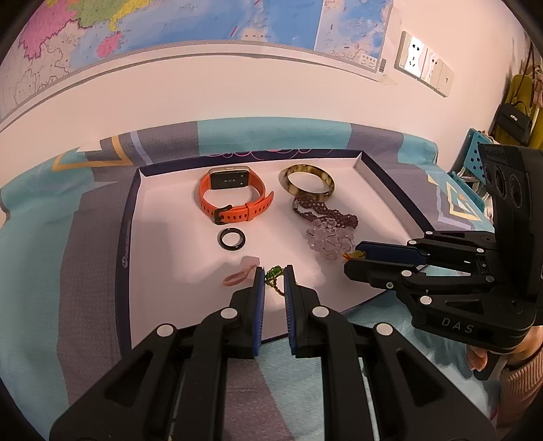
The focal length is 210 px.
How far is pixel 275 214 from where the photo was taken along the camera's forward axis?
0.673ft

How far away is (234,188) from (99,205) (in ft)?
0.538

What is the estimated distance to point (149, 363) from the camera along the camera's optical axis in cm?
5.1

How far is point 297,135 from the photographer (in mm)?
297

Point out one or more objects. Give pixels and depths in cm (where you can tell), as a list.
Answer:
- gold chain (275, 276)
- dark purple beaded bracelet (326, 214)
- clear lilac bead bracelet (328, 239)
- white tray (163, 210): 18.6 cm
- black ring (231, 239)
- orange watch (234, 200)

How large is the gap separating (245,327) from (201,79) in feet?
0.895

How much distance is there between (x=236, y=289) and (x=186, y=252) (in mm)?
52

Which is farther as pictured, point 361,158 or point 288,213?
point 361,158

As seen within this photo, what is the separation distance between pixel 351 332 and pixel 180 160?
214mm

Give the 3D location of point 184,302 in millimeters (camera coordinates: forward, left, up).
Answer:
(133, 64, -60)

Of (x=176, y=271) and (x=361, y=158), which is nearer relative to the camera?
(x=176, y=271)

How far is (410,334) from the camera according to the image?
13.3 cm

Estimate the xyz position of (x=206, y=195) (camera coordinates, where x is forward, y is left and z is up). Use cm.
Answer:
(20.8, 6.8, 2.4)

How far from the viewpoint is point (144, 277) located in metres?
0.139

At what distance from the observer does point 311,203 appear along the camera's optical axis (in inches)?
8.60

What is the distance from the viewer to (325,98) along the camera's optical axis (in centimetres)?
28.8

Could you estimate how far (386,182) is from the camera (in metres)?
0.247

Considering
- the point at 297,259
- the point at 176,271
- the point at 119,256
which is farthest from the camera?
the point at 297,259
